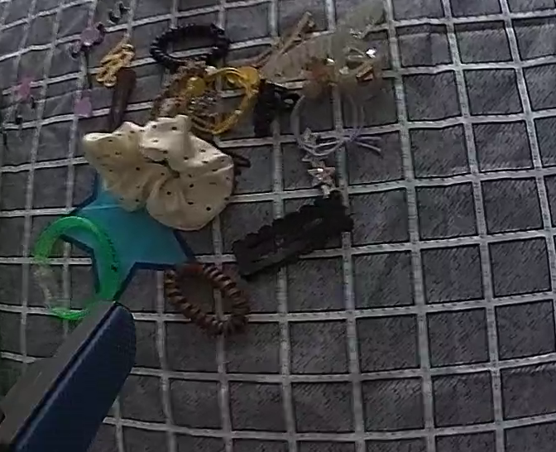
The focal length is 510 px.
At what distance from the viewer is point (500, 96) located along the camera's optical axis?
31.1cm

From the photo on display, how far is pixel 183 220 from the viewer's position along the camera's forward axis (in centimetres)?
34.1

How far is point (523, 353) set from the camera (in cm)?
28.1

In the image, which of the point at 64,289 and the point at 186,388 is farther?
the point at 64,289

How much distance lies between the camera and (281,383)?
316 mm

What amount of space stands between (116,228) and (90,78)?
13.6 centimetres

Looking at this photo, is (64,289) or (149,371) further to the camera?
(64,289)

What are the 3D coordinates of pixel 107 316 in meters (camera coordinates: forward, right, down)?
(0.110, -0.039, 0.021)

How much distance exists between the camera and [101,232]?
37.0 centimetres

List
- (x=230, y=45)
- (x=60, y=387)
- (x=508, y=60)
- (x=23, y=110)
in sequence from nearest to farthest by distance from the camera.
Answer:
(x=60, y=387)
(x=508, y=60)
(x=230, y=45)
(x=23, y=110)

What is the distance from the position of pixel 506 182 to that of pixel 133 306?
0.878 feet

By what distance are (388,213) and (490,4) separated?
6.82 inches

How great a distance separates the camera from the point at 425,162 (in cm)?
31.6

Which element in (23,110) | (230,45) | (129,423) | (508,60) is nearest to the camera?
(508,60)

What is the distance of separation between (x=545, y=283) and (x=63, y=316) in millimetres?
342

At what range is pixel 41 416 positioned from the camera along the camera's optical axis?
3.21 inches

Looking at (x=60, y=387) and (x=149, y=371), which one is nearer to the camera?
(x=60, y=387)

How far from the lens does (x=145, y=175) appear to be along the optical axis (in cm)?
34.1

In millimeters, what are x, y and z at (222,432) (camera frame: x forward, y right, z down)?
(321, -40, 138)

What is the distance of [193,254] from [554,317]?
24.0 centimetres

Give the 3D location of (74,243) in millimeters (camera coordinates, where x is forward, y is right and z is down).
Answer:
(376, -159, 17)

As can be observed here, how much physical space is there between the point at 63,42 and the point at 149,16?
0.304 feet

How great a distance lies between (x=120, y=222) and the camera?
1.206 feet
